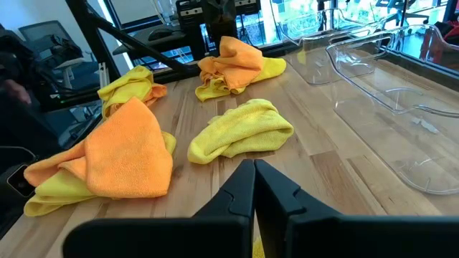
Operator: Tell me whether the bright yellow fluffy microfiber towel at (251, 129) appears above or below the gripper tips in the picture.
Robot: above
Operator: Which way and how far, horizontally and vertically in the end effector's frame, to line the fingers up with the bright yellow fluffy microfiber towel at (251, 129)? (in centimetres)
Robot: right: 1.6 / down: 6.7
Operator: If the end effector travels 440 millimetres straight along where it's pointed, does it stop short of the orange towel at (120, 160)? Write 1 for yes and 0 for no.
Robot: 0
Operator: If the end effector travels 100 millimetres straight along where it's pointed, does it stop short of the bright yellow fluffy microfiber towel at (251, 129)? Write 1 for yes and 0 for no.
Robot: 1
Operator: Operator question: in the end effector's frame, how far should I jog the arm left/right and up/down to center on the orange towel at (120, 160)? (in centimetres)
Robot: left: 18.0 / down: 10.8
